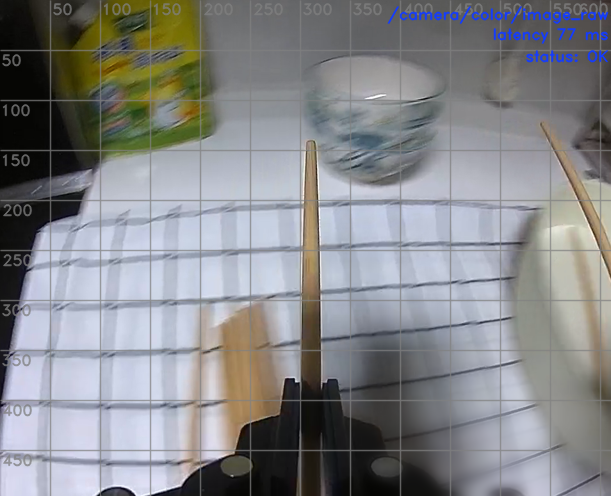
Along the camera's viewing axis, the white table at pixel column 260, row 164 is 0.39 metres out.
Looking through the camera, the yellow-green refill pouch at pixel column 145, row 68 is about 0.34 metres away.
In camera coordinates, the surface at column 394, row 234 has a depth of 0.34 metres.
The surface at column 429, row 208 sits 0.35 metres from the camera.
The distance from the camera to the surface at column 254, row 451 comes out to 0.08 metres.
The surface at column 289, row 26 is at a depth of 0.36 metres.
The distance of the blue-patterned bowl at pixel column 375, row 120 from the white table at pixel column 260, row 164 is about 0.14 metres.
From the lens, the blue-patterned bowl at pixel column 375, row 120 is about 0.30 metres away.
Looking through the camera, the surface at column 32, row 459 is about 0.19 metres away.
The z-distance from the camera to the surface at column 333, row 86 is 0.35 metres.
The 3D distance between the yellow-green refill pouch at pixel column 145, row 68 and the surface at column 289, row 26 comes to 0.15 metres.
